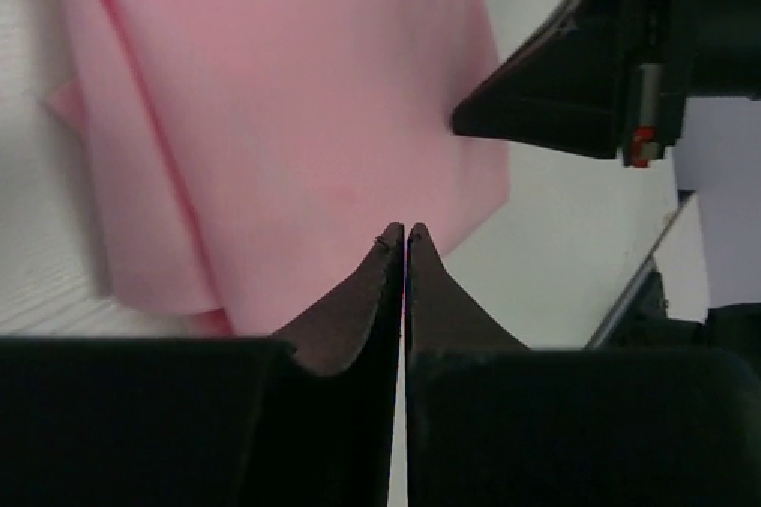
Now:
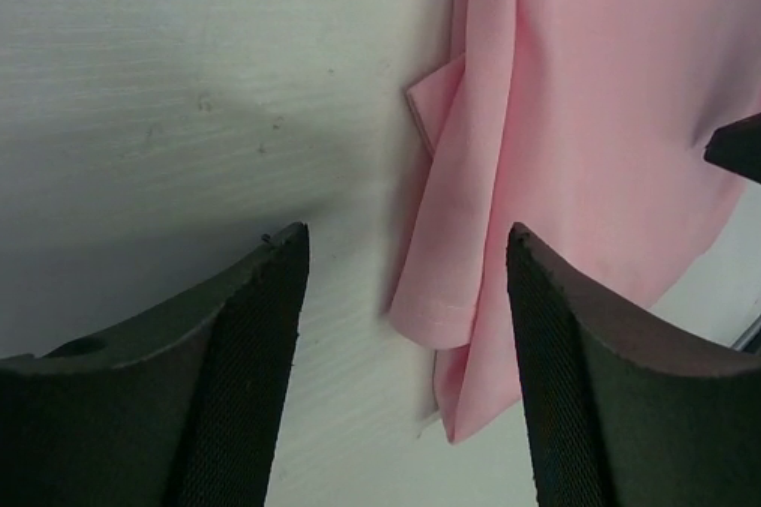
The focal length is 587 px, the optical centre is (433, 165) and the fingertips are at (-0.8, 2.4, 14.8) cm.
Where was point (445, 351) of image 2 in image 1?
[193, 316]
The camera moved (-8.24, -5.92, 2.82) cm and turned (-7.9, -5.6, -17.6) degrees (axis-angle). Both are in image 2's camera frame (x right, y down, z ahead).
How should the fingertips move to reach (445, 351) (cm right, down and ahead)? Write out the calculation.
Same point in image 1: (193, 316)
Lens distortion: small
Corrected for the turn = (193, 316) rotated by (7.9, 5.6, 17.6) degrees = (240, 163)
Shift in x = 240 − 445 = -205 px
Pixels from centre = 240 − 433 = -193 px
Depth = (focal length × move right − pixels from centre × move ahead) / shift = (587 × (-8.24) − (-193) × 2.82) / (-205) = (-4836.88 − (-544.26)) / (-205) = -4292.62 / (-205) = 20.9 cm
Right of the camera = (x − centre x) × depth / focal length = (445 − 433) × 20.9 / 587 = 0.4 cm
Down from the camera = (y − centre y) × depth / focal length = (351 − 165) × 20.9 / 587 = 6.6 cm
Offset = (right, down, depth) − fingertips = (0.4, 6.6, 20.9) − (-0.8, 2.4, 14.8) = (1.2, 4.2, 6.1) cm
Between the fingers? no
